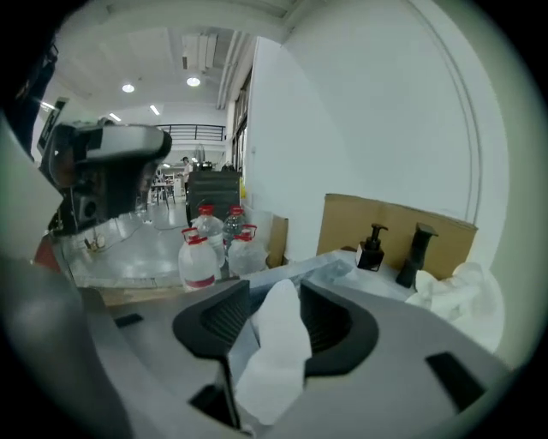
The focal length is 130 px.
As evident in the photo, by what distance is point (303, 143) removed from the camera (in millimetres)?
768

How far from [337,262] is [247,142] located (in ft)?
7.00

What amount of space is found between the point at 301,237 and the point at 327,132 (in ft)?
2.17

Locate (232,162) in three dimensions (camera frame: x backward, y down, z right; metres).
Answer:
(-4.562, -2.079, -1.581)

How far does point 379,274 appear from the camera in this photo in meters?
0.30

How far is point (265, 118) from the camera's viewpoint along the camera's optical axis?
4.219ft

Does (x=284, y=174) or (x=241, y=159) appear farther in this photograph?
(x=241, y=159)

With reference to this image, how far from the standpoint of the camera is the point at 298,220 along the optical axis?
2.928 feet

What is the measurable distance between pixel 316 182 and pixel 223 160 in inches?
211.37

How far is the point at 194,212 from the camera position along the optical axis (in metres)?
1.06

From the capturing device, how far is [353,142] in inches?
18.53

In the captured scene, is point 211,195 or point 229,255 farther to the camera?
point 211,195

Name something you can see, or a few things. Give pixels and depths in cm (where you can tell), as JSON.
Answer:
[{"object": "bottles", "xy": [201, 248], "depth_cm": 69.5}, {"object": "towel", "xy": [276, 351]}]

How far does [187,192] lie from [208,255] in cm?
66.4

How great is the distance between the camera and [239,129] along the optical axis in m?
3.52

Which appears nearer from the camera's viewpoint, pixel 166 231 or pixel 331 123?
pixel 331 123

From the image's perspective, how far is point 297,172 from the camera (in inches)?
33.66

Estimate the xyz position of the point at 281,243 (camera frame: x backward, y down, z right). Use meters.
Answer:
(-1.050, 0.221, 0.059)
